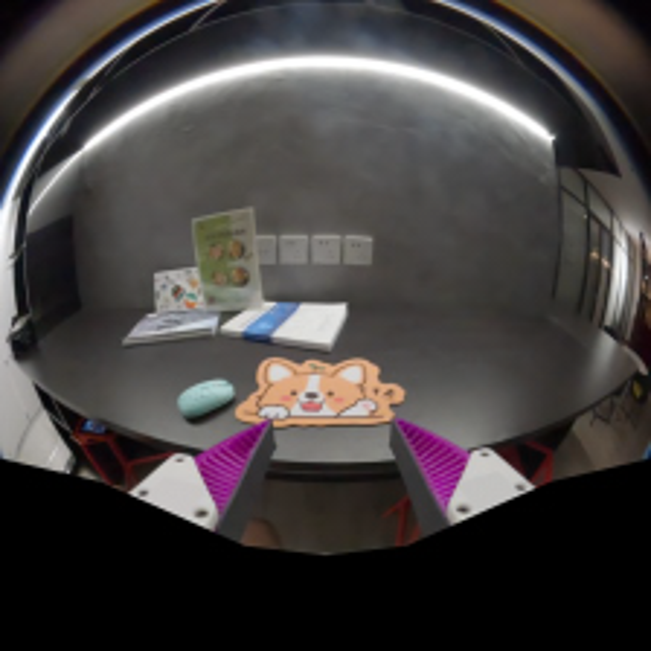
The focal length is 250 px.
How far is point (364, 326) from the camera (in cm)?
70.4
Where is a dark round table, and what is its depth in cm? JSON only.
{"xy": [466, 364], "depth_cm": 51.8}
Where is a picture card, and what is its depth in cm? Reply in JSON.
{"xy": [225, 248], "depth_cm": 71.2}
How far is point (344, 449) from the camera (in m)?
0.32
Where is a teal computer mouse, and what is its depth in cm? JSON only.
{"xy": [207, 399], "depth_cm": 36.5}
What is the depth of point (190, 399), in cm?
35.3
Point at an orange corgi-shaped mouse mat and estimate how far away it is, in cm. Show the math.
Pixel: (324, 385)
Edge pixels: (254, 392), (402, 392)
Apparent span = 402 − 254 = 148 px
Physical span ≈ 26.5 cm
Depth = focal length × physical span ÷ apparent span = 250 × 26.5 ÷ 148 = 44.8 cm
